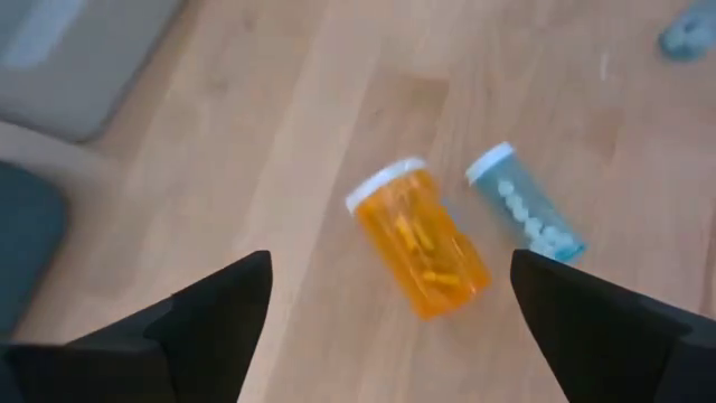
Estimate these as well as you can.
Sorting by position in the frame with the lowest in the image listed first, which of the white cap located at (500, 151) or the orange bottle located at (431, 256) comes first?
The orange bottle.

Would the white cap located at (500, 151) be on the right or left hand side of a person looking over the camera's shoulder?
Right.

